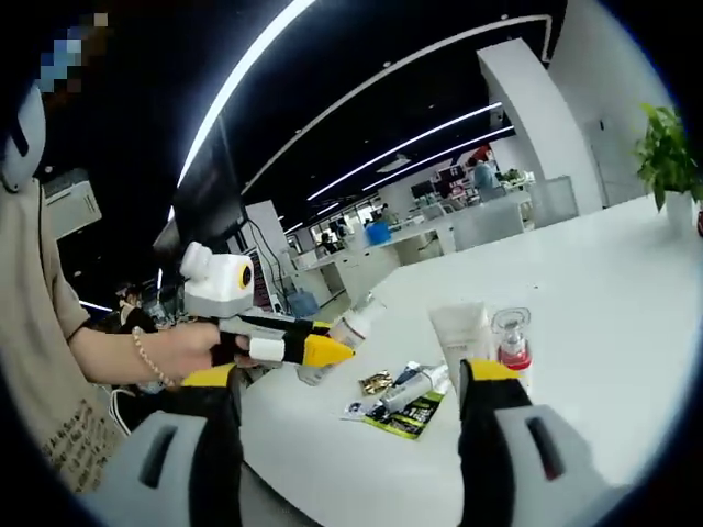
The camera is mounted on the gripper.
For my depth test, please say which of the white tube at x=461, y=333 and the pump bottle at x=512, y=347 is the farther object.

white tube

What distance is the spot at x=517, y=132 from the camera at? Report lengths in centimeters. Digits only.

183.9

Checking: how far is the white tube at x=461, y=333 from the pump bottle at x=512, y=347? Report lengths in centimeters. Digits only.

5.4

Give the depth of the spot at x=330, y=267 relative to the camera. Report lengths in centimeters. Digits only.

411.1

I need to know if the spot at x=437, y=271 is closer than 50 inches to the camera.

yes

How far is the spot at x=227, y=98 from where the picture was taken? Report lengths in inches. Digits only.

53.9

